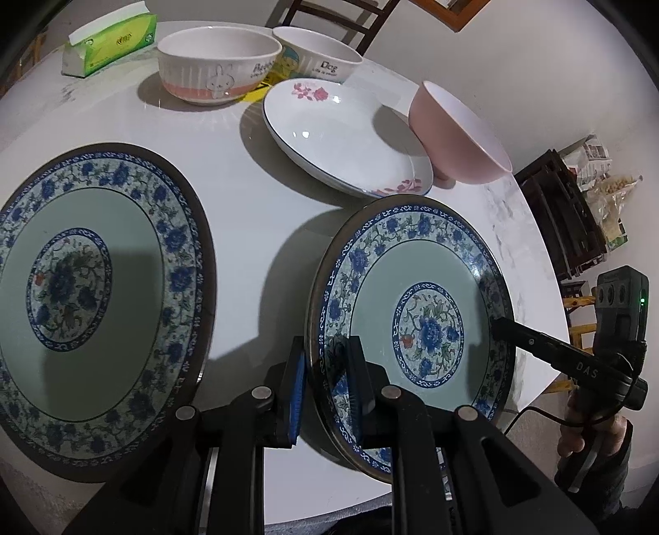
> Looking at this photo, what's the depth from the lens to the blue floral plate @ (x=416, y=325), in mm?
158 millimetres.
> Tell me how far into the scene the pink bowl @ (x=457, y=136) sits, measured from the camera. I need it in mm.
194 millimetres.
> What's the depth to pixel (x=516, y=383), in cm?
22.0 centimetres.
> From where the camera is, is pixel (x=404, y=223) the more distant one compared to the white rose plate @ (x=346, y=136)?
No.
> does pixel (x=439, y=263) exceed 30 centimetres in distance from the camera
No.
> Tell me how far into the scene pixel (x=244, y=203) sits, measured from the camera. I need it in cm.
15.5 centimetres.
